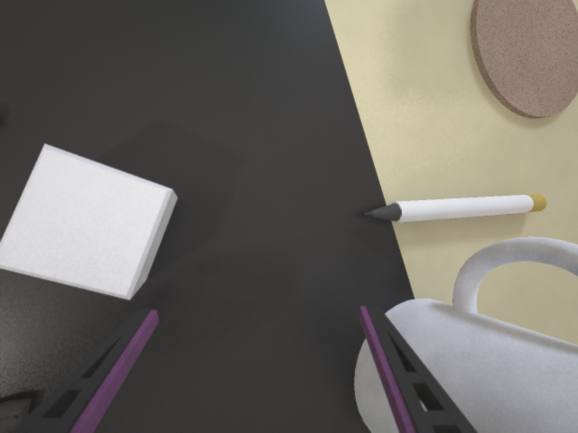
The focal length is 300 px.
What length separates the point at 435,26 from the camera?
17.3 centimetres

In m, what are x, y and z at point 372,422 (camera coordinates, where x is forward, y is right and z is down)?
(0.140, 0.039, 0.096)

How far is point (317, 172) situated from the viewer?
0.148 meters

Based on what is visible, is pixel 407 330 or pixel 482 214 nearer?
pixel 407 330

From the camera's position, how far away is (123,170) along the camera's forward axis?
122mm

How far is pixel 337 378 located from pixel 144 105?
154 millimetres

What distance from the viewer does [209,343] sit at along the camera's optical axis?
13.1 centimetres

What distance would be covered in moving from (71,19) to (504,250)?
0.198 metres

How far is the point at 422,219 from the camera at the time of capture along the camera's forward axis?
0.157 meters

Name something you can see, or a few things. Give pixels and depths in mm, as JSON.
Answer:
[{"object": "coaster", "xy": [527, 53], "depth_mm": 190}, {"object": "cube", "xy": [86, 225], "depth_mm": 87}, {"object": "pen", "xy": [458, 207], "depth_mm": 161}, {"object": "mug", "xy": [485, 353], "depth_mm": 107}]

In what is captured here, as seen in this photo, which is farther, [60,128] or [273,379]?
[273,379]

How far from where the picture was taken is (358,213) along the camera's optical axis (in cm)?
15.5

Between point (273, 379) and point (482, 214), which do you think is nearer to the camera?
point (273, 379)

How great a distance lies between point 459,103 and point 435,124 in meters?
0.022

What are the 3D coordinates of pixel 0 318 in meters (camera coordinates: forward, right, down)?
(0.109, -0.104, 0.037)

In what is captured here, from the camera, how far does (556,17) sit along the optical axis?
0.199 m

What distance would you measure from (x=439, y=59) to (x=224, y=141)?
134 millimetres

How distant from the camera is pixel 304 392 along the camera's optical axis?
0.473 feet
